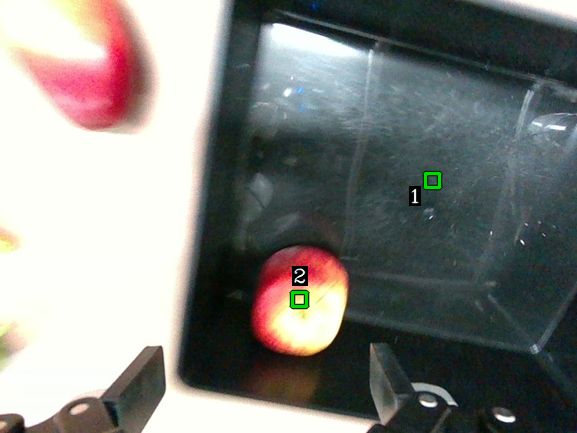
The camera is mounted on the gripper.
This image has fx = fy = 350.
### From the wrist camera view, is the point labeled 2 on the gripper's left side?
No

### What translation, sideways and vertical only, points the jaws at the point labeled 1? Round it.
12 cm right, 8 cm up

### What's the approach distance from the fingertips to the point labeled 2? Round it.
Approx. 7 cm

